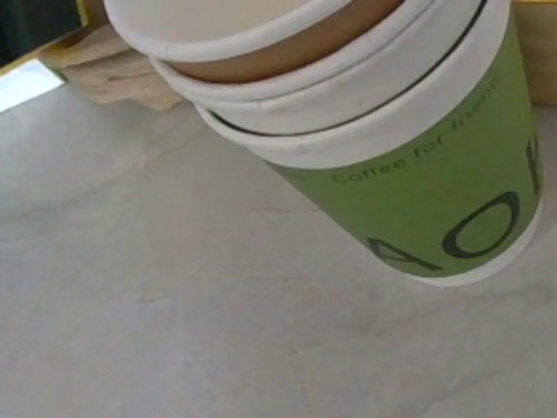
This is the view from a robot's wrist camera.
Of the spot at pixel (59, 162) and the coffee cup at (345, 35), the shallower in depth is the coffee cup at (345, 35).
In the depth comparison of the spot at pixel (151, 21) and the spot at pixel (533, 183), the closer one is the spot at pixel (151, 21).
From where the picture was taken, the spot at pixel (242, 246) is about 12.3 in away.
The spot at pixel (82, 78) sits 12.6 in from the camera.
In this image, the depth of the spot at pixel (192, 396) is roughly 11.3 in.
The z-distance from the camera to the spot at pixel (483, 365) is 9.3 in.
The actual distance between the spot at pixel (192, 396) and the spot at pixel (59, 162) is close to 6.8 in.
